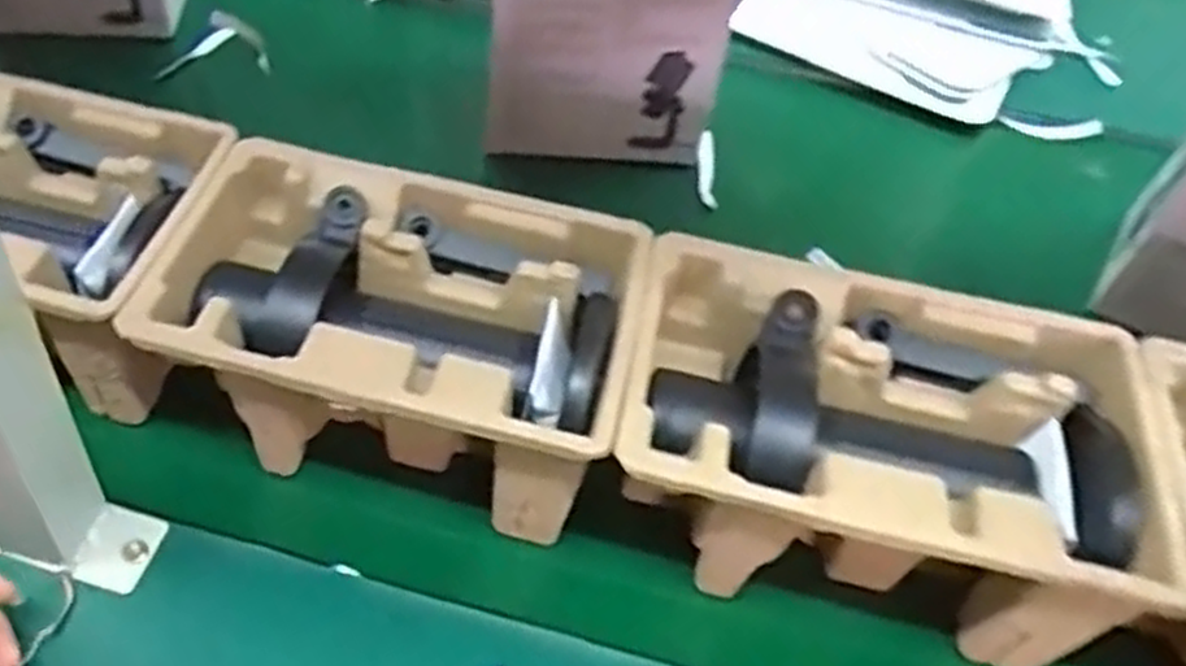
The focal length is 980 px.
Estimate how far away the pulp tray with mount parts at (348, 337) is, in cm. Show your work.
Edge pixels: (120, 310), (616, 432)
True span ≈ 26.0 cm
Span in the image = √((616 - 120)² + (432 - 310)²) = 511 px
Distance = focal length · true span / span in the image = 980 · 26.0 / 511 = 49.9 cm
